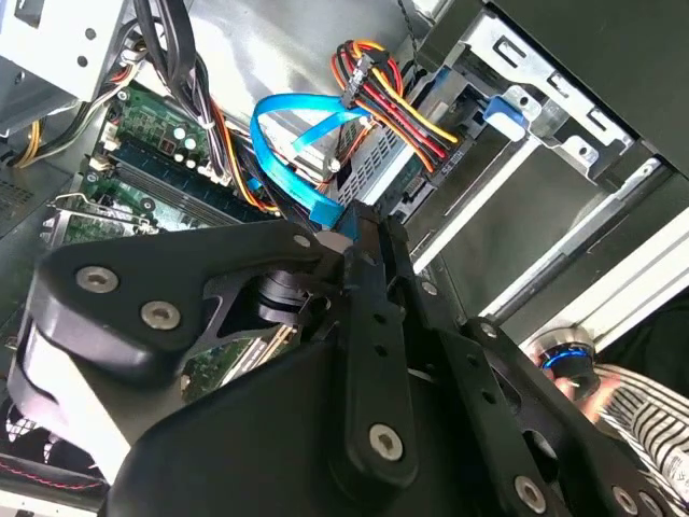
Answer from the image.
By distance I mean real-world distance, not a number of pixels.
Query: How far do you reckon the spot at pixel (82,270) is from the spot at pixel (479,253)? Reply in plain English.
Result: roughly 24.5 centimetres
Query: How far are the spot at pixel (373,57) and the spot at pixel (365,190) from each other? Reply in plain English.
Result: Straight line: 6.4 centimetres.
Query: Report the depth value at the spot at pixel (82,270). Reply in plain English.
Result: The depth is 7.0 centimetres.
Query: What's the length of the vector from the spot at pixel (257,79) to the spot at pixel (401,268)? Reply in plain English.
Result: Close to 23.2 centimetres.
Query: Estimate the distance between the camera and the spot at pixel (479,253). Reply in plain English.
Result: Around 27.6 centimetres.
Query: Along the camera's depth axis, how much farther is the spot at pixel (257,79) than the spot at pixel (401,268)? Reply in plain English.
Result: That's about 17.4 centimetres.
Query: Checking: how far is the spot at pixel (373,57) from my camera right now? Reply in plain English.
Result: About 16.1 centimetres.
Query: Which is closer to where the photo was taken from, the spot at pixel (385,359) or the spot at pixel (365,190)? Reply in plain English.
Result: the spot at pixel (385,359)
